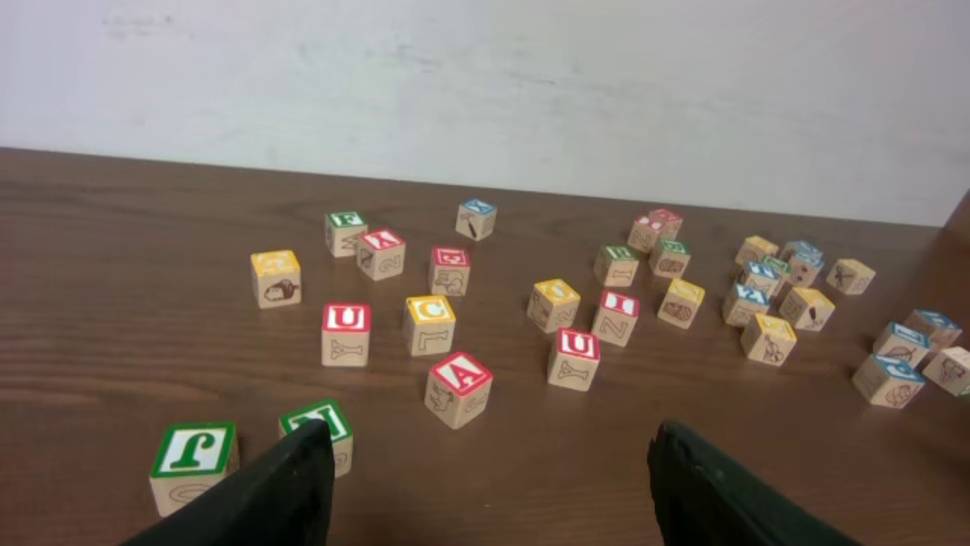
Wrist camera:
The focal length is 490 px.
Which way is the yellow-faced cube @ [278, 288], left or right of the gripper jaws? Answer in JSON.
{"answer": "left"}
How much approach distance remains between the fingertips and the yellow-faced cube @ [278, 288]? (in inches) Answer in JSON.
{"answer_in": 9.7}
